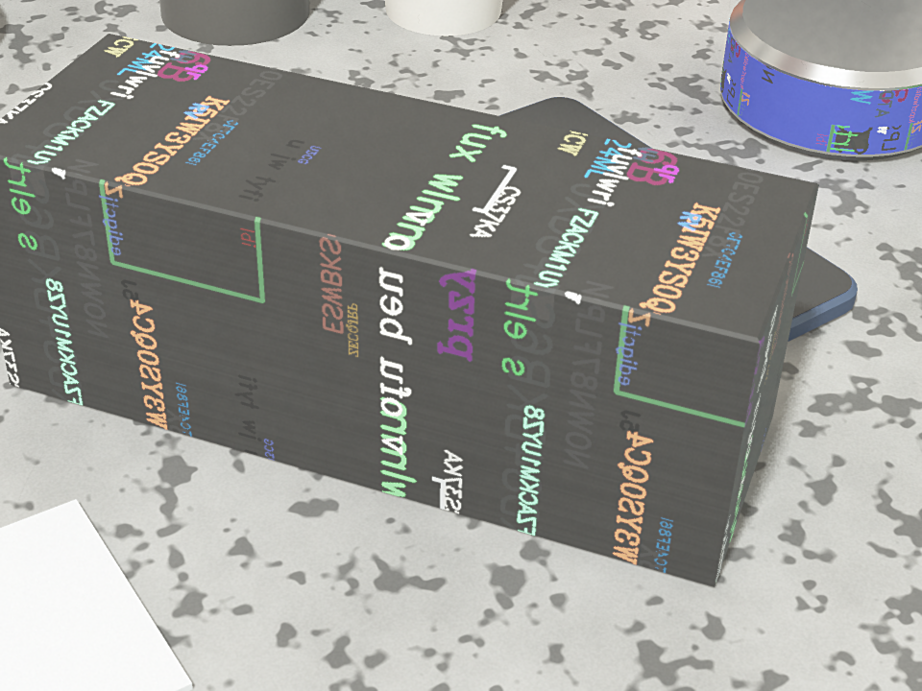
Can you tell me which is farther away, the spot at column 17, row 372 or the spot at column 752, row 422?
the spot at column 17, row 372

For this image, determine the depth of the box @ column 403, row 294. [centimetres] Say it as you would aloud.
thirty-six centimetres

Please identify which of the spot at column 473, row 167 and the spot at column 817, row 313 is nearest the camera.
the spot at column 473, row 167

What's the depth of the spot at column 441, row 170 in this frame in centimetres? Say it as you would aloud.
thirty-eight centimetres

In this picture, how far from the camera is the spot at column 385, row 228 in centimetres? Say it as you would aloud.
thirty-six centimetres

